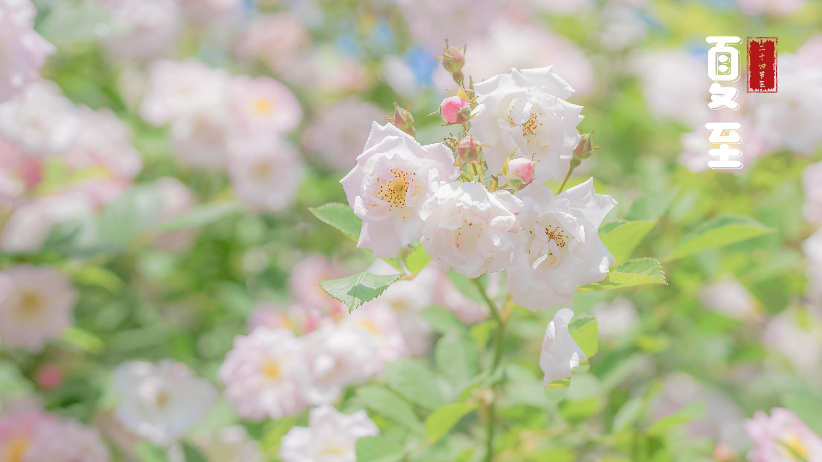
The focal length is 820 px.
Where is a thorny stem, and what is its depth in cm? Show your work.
Pixel: (495, 366)
Edge pixels: (478, 279), (490, 461)
Apparent size = √((490 - 478)² + (461 - 279)²) = 182 px
Physical size ≈ 9.1 cm
Depth = focal length · physical size / apparent size = 820 · 9.1 / 182 = 41.0 cm
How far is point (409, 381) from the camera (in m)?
0.437
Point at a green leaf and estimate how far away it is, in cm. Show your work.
Pixel: (719, 234)
Edge pixels: (665, 257), (774, 228)
Apparent size = √((774 - 665)² + (257 - 228)²) = 113 px
Physical size ≈ 6.0 cm
Depth = focal length · physical size / apparent size = 820 · 6.0 / 113 = 43.5 cm
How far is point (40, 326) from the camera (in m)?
0.579
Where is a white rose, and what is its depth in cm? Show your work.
Pixel: (394, 187)
Edge pixels: (374, 255), (410, 136)
Apparent size = √((410 - 374)² + (255 - 136)²) = 124 px
Physical size ≈ 5.3 cm
Depth = focal length · physical size / apparent size = 820 · 5.3 / 124 = 35.0 cm
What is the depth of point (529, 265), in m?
0.345
